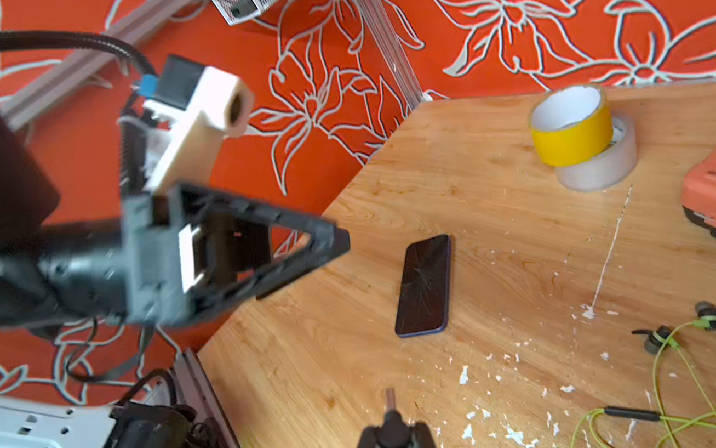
Input: Can you see a phone?
Output: Yes
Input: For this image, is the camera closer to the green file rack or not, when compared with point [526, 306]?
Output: Not in frame
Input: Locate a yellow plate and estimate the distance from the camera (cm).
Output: Yellow plate not found
